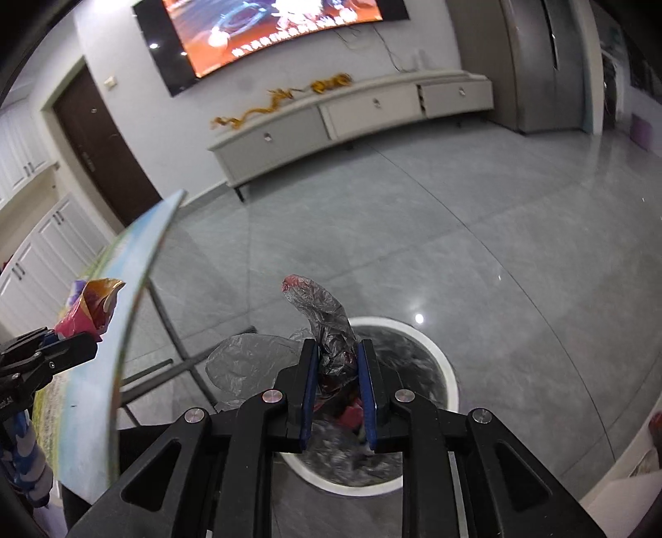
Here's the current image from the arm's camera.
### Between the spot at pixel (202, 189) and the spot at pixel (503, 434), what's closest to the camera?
The spot at pixel (503, 434)

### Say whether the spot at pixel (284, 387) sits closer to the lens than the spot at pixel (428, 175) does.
Yes

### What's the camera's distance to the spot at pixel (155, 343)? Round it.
~34 inches

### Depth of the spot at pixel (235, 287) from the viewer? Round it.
~36 inches

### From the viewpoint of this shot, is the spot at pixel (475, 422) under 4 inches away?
Yes

